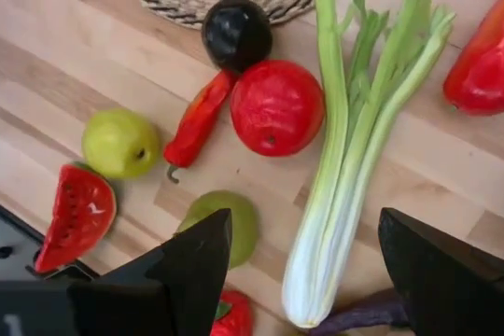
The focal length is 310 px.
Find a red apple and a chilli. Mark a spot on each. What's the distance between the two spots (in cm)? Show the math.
Red apple: at (275, 107), depth ≈ 23.5 cm
Chilli: at (198, 119), depth ≈ 30.5 cm
Difference across the image ≈ 7.8 cm
Depth difference = 30.5 - 23.5 = 7.0 cm
Total distance = √(difference across the image² + depth difference²) = √(7.8² + 7.0²) = 10.5 cm
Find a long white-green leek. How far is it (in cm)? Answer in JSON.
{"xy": [336, 200], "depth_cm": 27.2}
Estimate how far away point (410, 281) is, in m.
0.086
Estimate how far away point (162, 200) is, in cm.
36.8
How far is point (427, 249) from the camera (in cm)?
7.7
